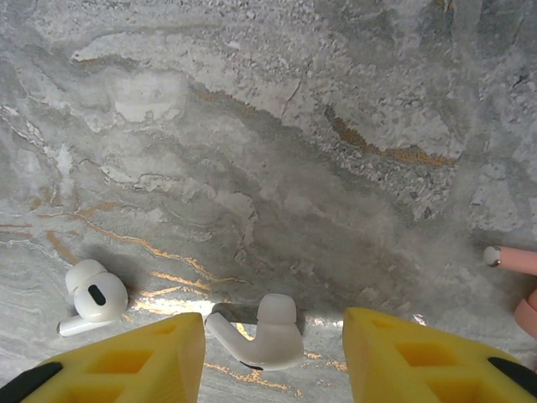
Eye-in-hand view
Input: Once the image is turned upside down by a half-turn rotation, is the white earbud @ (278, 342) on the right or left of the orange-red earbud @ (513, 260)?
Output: right
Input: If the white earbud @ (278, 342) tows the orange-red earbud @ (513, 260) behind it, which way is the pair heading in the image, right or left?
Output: left
